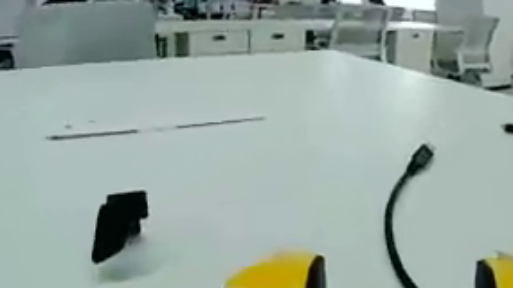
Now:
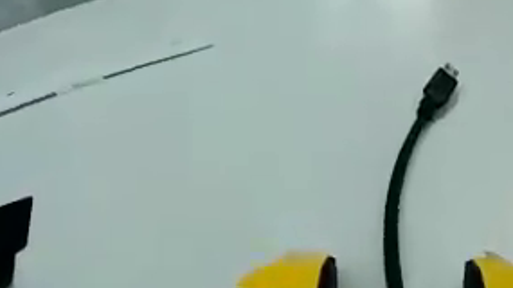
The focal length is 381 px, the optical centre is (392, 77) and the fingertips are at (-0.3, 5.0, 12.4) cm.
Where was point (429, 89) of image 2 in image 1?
[415, 156]
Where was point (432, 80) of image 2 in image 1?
[418, 151]
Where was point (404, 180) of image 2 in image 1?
[393, 214]
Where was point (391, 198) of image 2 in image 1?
[387, 225]
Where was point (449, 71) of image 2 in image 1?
[429, 146]
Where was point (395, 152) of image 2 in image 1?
[388, 195]
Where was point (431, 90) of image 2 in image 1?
[416, 157]
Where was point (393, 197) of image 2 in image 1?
[387, 224]
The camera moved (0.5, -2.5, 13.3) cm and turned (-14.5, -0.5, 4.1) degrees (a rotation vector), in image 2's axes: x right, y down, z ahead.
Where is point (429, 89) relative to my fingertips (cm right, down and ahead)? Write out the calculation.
Same point in image 1: (415, 156)
Lens distortion: small
Corrected for the turn = (415, 156) rotated by (14.5, 0.5, -4.1) degrees = (420, 57)
Shift in y = 57 - 89 = -32 px
Pixels from centre = 57 - 77 = -20 px
Depth = (focal length * move down - pixels from centre * move ahead) / shift = (381 * (-2.5) - (-20) * 13.3) / (-32) = (-952.5 - (-266)) / (-32) = -686.5 / (-32) = 21.5 cm
Right of the camera = (x - centre x) * depth / focal length = (429 - 392) * 21.5 / 381 = 2.1 cm
Down from the camera = (y - centre y) * depth / focal length = (89 - 77) * 21.5 / 381 = 0.7 cm
Offset = (right, down, depth) - fingertips = (2.1, 0.7, 21.5) - (-0.3, 5.0, 12.4) = (2.4, -4.3, 9.1) cm
Would closing now pinch that exact spot? no
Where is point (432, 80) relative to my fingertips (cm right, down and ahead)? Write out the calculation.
Same point in image 1: (418, 151)
Lens distortion: small
Corrected for the turn = (418, 151) rotated by (14.5, 0.5, -4.1) degrees = (423, 52)
Shift in y = 52 - 80 = -28 px
Pixels from centre = 52 - 77 = -25 px
Depth = (focal length * move down - pixels from centre * move ahead) / shift = (381 * (-2.5) - (-25) * 13.3) / (-28) = (-952.5 - (-332.5)) / (-28) = -620 / (-28) = 22.1 cm
Right of the camera = (x - centre x) * depth / focal length = (432 - 392) * 22.1 / 381 = 2.3 cm
Down from the camera = (y - centre y) * depth / focal length = (80 - 77) * 22.1 / 381 = 0.2 cm
Offset = (right, down, depth) - fingertips = (2.3, 0.2, 22.1) - (-0.3, 5.0, 12.4) = (2.6, -4.8, 9.7) cm
Would closing now pinch that exact spot? no
